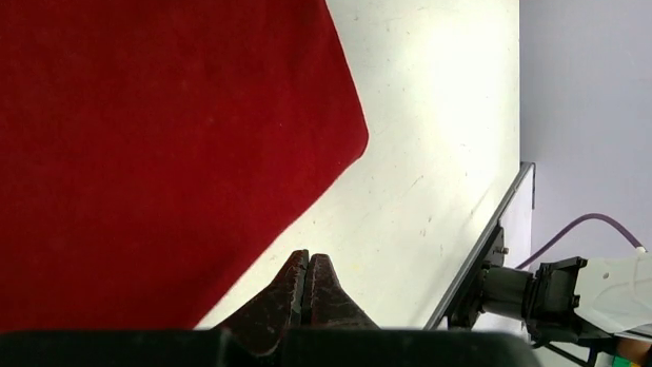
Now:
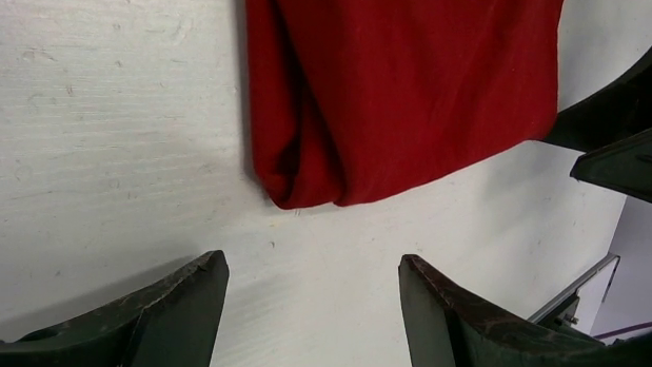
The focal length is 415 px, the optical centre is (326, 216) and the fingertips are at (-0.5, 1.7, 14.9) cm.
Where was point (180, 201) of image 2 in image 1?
out of view
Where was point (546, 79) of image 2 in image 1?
[340, 104]
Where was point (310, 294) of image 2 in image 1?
out of view
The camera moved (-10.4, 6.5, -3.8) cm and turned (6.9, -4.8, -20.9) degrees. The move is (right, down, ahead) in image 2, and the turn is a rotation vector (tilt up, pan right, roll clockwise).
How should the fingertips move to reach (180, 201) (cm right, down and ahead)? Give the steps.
In image 1: out of view, so can't triangulate
Estimated depth ~ 14.5 cm
Right of the camera = (x - centre x) * depth / focal length = (180 - 326) * 14.5 / 415 = -5.1 cm
Down from the camera = (y - centre y) * depth / focal length = (201 - 216) * 14.5 / 415 = -0.5 cm
From the fingertips = (right, down, depth) - fingertips = (-5.1, -0.5, 14.5) - (-0.5, 1.7, 14.9) = (-4.6, -2.2, -0.4) cm
Between the fingers? maybe
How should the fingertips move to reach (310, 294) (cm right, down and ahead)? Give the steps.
In image 1: out of view, so can't triangulate
Estimated depth ~ 20.8 cm
Right of the camera = (x - centre x) * depth / focal length = (310 - 326) * 20.8 / 415 = -0.8 cm
Down from the camera = (y - centre y) * depth / focal length = (294 - 216) * 20.8 / 415 = 3.9 cm
From the fingertips = (right, down, depth) - fingertips = (-0.8, 3.9, 20.8) - (-0.5, 1.7, 14.9) = (-0.3, 2.2, 5.9) cm
Between the fingers? no
